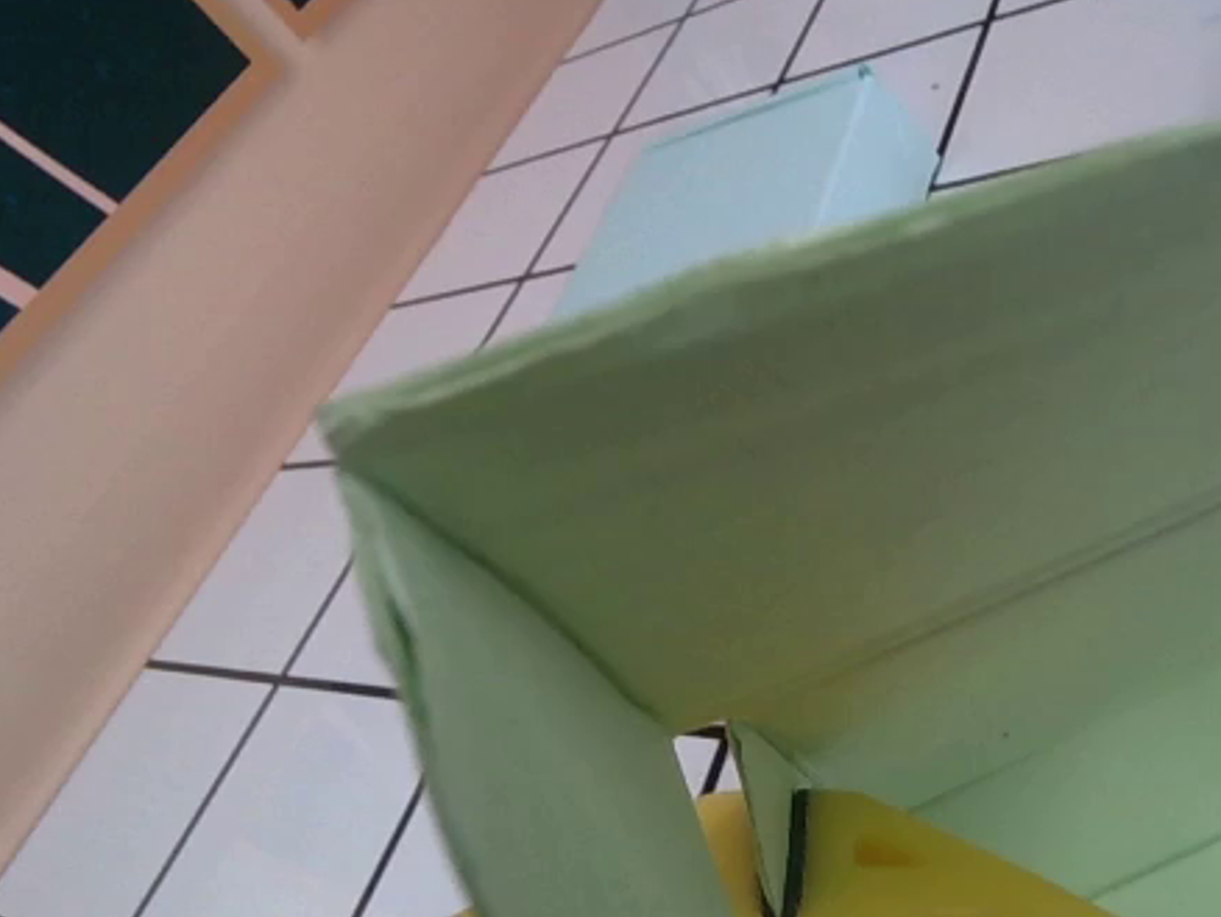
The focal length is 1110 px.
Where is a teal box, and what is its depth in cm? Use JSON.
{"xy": [809, 163], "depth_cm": 33.9}
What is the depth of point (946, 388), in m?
0.061
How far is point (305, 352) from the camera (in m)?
0.543
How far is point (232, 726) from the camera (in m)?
0.383
